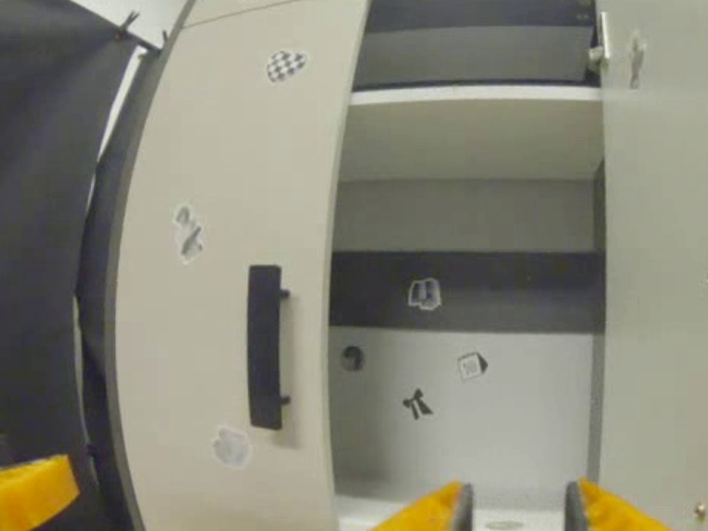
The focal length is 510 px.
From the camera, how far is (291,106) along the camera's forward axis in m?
0.241

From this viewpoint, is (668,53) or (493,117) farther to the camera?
(493,117)

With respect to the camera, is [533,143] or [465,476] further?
[465,476]

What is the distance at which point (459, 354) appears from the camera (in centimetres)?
35.9

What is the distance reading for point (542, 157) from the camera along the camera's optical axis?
11.36 inches

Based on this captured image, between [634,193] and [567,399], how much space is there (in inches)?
9.32

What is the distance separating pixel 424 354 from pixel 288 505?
0.188m

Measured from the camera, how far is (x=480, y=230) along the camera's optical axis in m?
0.358

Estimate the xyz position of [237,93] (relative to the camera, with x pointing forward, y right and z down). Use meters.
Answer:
(0.254, -0.070, -0.105)

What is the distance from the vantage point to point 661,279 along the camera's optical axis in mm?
111

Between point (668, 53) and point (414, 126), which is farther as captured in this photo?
point (414, 126)

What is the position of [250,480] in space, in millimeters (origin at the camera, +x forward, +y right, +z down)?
(224, -60, 117)

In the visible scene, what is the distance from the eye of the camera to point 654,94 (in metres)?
0.113

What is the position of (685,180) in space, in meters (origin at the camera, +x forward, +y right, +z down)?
(0.092, 0.074, -0.024)

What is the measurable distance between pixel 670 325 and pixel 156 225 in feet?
0.813

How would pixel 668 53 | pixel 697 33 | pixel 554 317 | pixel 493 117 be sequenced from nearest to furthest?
pixel 697 33 → pixel 668 53 → pixel 493 117 → pixel 554 317

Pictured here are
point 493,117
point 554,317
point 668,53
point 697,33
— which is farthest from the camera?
point 554,317

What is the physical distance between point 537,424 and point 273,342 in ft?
0.752

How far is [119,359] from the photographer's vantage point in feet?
0.839

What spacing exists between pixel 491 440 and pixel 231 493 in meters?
0.207

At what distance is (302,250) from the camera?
227 millimetres

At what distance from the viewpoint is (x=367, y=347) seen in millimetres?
391

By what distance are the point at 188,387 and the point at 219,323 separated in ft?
0.138
